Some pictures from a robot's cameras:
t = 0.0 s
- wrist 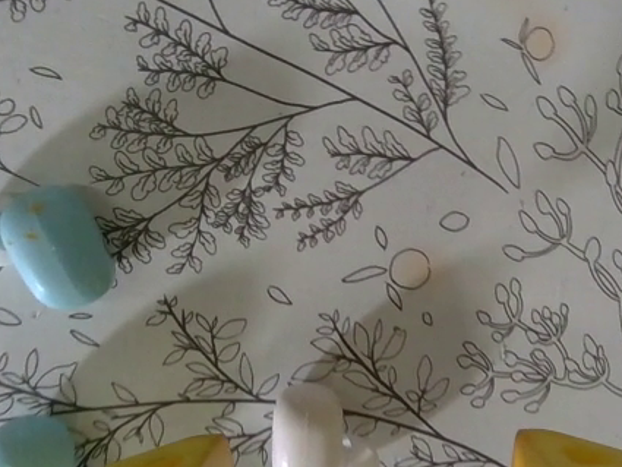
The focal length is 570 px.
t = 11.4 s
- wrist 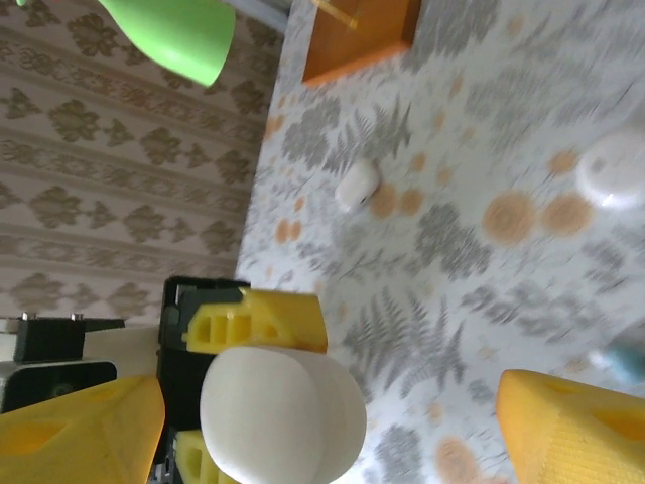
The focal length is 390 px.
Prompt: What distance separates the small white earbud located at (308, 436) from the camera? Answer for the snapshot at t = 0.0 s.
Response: 10.7 cm from the camera.

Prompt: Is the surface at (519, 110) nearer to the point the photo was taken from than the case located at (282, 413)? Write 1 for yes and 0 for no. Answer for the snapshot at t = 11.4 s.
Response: 0

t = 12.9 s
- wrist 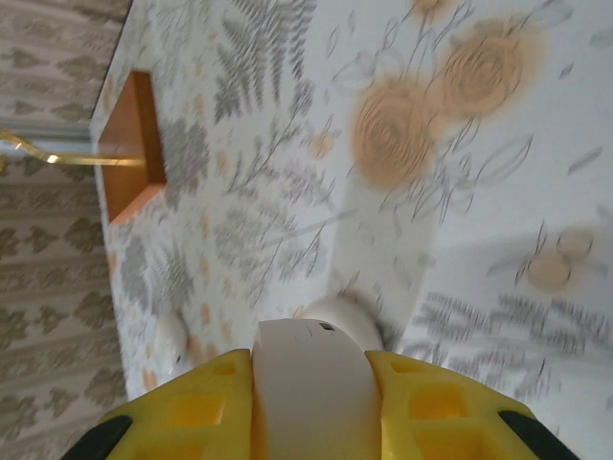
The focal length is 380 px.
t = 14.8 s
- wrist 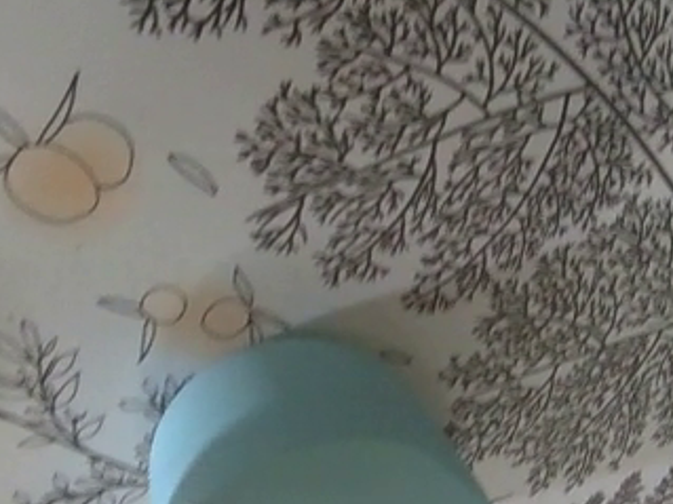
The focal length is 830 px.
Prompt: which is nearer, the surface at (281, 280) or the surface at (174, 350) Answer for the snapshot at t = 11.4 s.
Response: The surface at (174, 350), it seems.

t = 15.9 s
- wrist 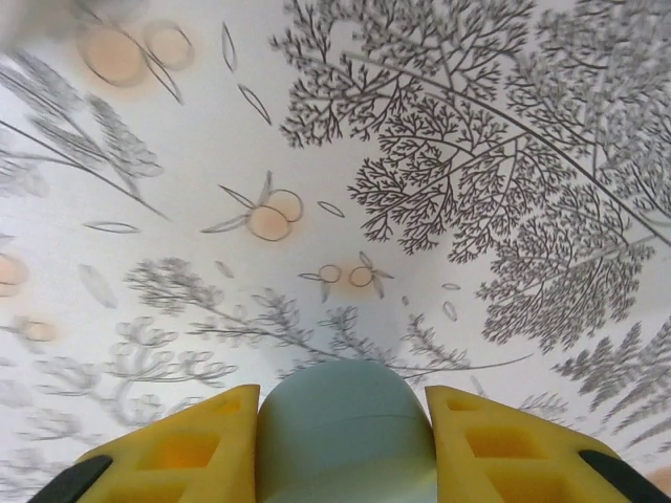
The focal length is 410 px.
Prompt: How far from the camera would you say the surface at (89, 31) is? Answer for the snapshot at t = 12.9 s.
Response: The depth is 46.1 cm.

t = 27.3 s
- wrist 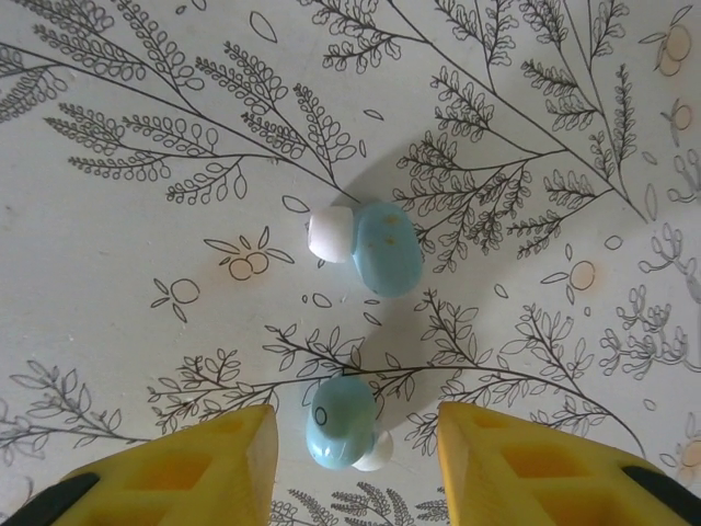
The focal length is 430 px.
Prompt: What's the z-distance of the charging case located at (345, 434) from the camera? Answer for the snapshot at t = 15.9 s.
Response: Maybe 7.8 cm.

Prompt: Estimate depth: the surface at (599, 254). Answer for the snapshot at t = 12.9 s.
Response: The camera is 10.3 cm from the surface at (599, 254).

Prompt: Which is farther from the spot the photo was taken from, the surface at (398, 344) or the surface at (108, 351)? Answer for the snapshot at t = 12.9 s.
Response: It's the surface at (108, 351).

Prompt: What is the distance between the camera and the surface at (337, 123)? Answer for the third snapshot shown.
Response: Close to 17.8 cm.

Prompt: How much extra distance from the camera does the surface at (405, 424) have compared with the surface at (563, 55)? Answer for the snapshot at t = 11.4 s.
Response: 6.2 cm behind.

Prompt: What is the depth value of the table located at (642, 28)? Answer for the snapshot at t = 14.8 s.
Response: It's about 10.6 cm away.

